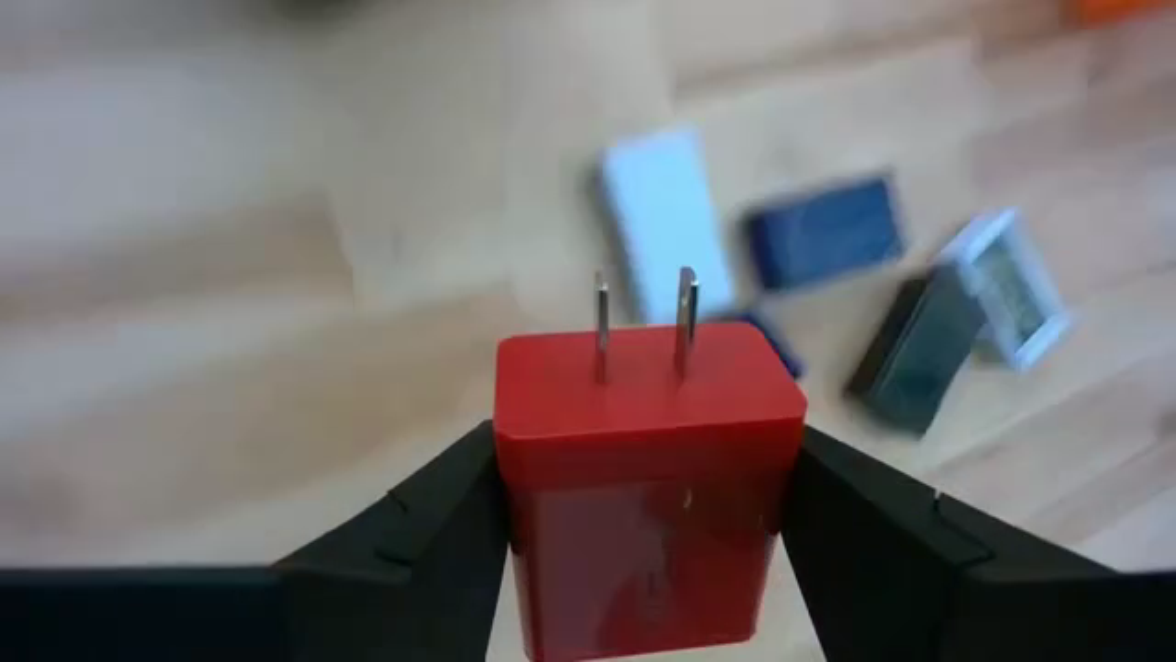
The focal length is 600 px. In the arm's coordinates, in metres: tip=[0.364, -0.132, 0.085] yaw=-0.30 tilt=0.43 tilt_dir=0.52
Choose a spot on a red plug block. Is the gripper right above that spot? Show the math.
Red plug block: at (651, 414)
Going straight down, the gripper lands at: (648, 441)
Error right in the image ≈ -0.010 m
Error up in the image ≈ 0.009 m
Image right, in the arm's axes = (cos(yaw), sin(yaw)) = (cos(-0.30), sin(-0.30)) = (0.955, -0.296)
Image up, in the arm's axes = (-sin(yaw), cos(yaw)) = (0.296, 0.955)
Move = error right × image right + error up × image up = -0.010 × (0.955, -0.296) + 0.009 × (0.296, 0.955) = (-0.007, 0.012) m
Goal = tip + move = (0.364, -0.132) + (-0.007, 0.012) = (0.357, -0.120) m
Distance to move = √((-0.007)² + 0.012²) = 0.014 m
Lined up (within 0.02 m)? 0.014 < 0.02, so yes
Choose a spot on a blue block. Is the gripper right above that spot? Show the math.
Blue block: at (827, 232)
Going straight down, the gripper lands at: (648, 441)
Error right in the image ≈ 0.108 m
Error up in the image ≈ 0.053 m
Image right, in the arm's axes = (cos(yaw), sin(yaw)) = (cos(-0.30), sin(-0.30)) = (0.955, -0.296)
Image up, in the arm's axes = (-sin(yaw), cos(yaw)) = (0.296, 0.955)
Move = error right × image right + error up × image up = 0.108 × (0.955, -0.296) + 0.053 × (0.296, 0.955) = (0.119, 0.019) m
Goal = tip + move = (0.364, -0.132) + (0.119, 0.019) = (0.483, -0.113) m
Distance to move = √(0.119² + 0.019²) = 0.121 m
Lined up (within 0.02 m)? 0.121 ≥ 0.02, so no
